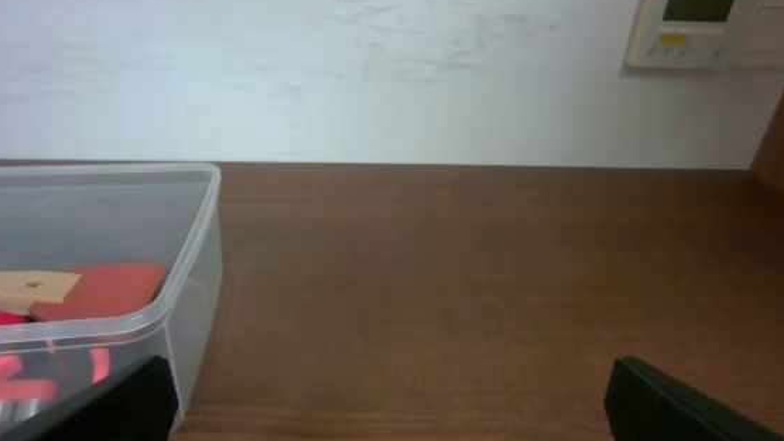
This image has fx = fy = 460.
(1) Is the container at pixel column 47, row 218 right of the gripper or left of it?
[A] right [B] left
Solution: B
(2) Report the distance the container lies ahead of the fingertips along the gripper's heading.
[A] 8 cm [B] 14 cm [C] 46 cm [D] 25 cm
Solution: D
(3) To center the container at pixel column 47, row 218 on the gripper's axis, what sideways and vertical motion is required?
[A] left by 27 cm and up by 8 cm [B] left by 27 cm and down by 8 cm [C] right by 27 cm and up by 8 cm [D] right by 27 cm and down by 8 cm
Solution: B
